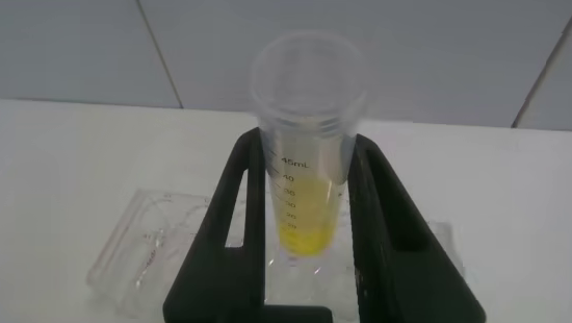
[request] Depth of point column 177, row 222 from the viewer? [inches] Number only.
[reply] 13.1
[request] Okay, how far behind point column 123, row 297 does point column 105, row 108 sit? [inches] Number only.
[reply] 6.9
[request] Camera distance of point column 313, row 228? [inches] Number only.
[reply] 5.6
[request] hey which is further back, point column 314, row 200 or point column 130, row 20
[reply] point column 130, row 20
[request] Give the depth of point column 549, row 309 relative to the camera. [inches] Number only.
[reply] 10.1
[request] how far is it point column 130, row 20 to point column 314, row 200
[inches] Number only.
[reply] 13.4
